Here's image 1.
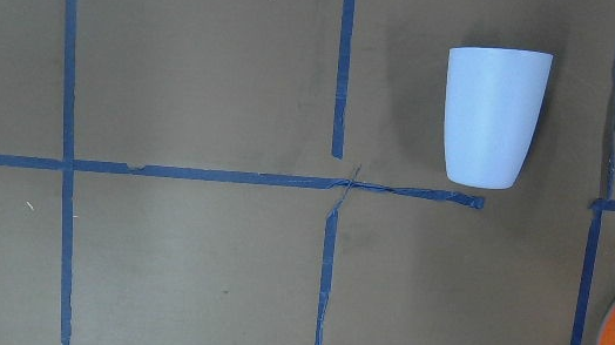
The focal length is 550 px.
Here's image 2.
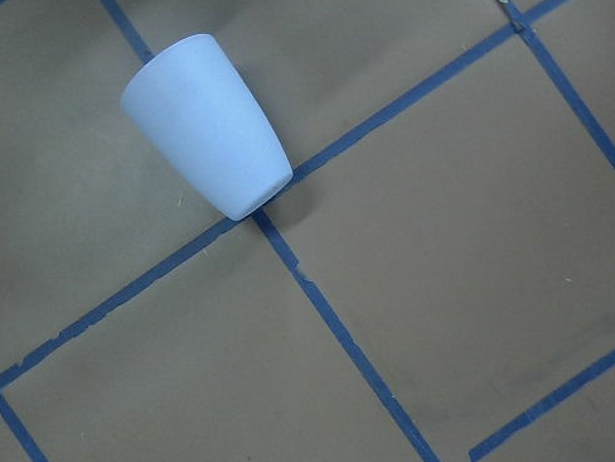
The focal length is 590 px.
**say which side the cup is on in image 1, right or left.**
right

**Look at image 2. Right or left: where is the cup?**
left

